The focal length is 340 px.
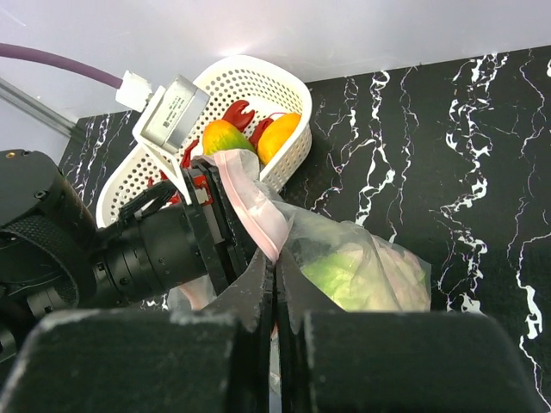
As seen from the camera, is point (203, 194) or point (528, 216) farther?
point (528, 216)

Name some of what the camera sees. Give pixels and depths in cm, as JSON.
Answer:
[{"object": "orange fruit", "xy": [280, 138], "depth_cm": 47.0}, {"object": "red lobster", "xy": [237, 113], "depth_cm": 54.0}]

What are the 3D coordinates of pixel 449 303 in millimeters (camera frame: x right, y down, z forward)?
(189, 103, 369)

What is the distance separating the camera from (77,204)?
0.185 metres

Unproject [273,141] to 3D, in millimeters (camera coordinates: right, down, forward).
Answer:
(-8, -96, 473)

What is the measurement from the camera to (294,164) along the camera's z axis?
1.595 ft

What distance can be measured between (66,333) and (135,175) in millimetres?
575

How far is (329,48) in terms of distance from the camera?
19.89 inches

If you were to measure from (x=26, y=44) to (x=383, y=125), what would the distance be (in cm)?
64.8

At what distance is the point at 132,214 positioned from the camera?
21.9cm

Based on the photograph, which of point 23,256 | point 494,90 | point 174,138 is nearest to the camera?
point 23,256

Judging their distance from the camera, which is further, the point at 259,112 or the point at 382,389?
the point at 259,112

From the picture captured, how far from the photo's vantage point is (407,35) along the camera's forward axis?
0.460 meters

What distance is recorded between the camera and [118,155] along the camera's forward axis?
70.8 cm

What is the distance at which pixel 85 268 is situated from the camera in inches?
6.95

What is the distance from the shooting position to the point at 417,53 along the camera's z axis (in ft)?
1.594

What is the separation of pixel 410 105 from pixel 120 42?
1.580 ft

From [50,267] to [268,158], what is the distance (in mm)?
339
